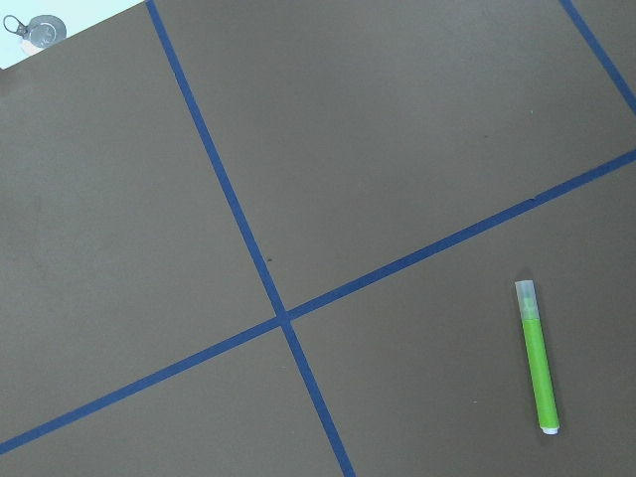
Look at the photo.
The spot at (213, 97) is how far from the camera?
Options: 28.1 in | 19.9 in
19.9 in
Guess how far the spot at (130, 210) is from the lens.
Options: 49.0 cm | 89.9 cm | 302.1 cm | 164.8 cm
49.0 cm
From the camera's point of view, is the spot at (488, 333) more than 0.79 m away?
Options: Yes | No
No
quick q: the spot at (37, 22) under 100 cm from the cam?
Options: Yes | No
Yes
